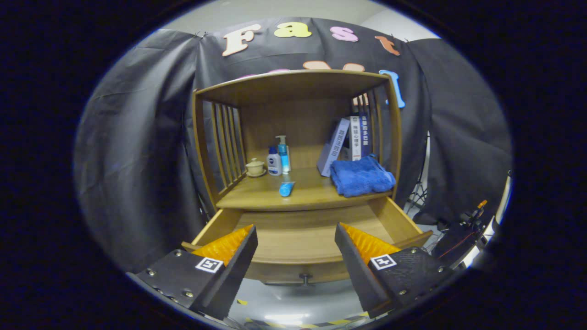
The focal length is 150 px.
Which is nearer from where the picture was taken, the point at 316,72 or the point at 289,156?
the point at 316,72

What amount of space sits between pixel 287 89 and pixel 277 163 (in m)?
0.337

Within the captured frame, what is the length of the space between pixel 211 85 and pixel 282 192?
0.794 meters

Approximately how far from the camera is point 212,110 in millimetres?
411

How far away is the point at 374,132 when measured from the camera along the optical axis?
454 millimetres

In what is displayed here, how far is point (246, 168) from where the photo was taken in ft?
2.250

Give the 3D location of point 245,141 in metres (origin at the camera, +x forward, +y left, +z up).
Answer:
(0.680, 0.247, 0.164)

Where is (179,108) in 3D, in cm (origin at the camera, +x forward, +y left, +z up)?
(56.9, 64.9, 39.9)

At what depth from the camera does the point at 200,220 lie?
722 millimetres

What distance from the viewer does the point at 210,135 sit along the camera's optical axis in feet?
2.291

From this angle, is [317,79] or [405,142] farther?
[405,142]

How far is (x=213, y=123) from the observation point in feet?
1.391

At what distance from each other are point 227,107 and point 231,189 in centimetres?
37.2

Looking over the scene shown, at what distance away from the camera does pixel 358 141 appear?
0.499m

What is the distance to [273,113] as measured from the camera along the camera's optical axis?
0.639 m

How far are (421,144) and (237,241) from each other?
1136mm

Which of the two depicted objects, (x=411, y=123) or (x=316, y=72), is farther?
(x=411, y=123)

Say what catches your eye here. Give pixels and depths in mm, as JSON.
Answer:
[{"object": "folded blue towel", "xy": [361, 176], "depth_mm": 379}, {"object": "top board", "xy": [294, 80], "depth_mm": 355}, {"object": "tripod", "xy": [419, 183], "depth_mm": 889}, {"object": "blue pump bottle", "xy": [284, 154], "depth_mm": 631}, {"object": "countertop", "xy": [256, 195], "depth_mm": 448}, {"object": "small blue tube", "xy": [286, 188], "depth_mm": 431}]
